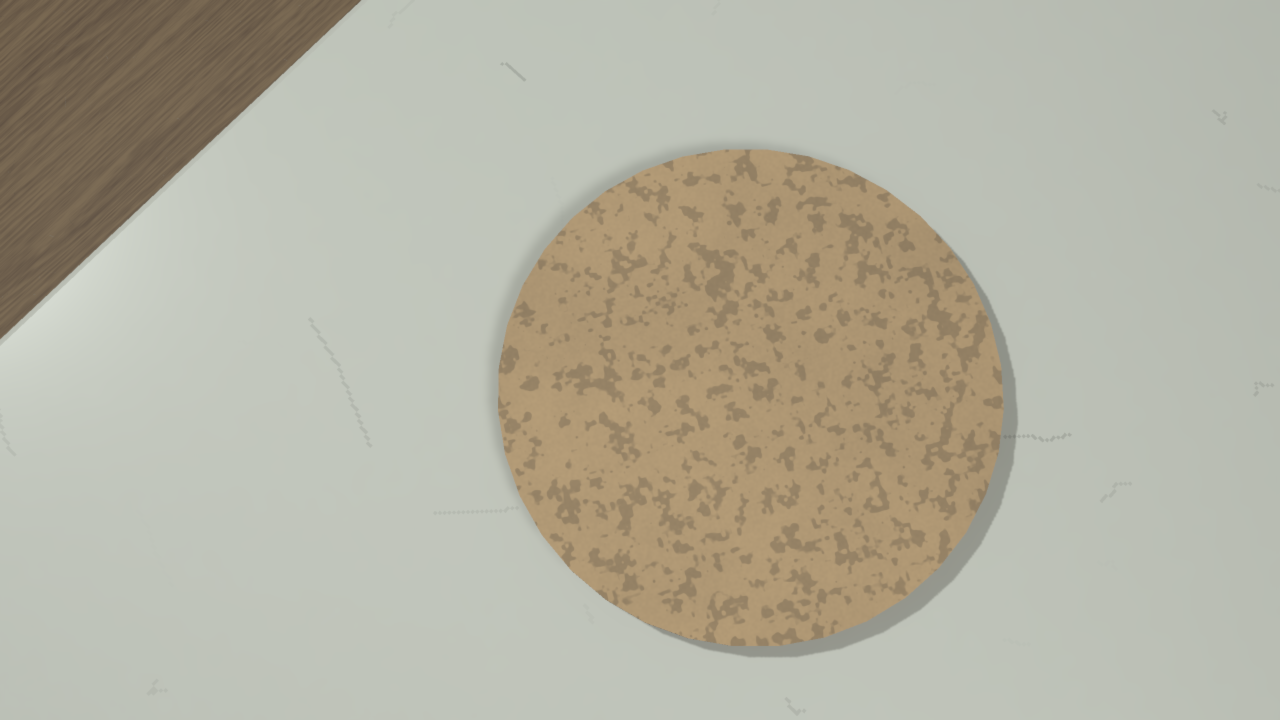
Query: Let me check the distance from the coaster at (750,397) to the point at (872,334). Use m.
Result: 0.026 m
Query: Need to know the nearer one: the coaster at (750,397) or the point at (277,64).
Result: the coaster at (750,397)
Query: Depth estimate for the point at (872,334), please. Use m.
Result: 0.248 m
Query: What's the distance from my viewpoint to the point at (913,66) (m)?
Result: 0.263 m
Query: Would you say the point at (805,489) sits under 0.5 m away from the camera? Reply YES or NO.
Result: YES
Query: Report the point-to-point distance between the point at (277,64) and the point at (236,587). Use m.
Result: 1.079 m
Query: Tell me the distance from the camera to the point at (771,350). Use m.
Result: 0.247 m
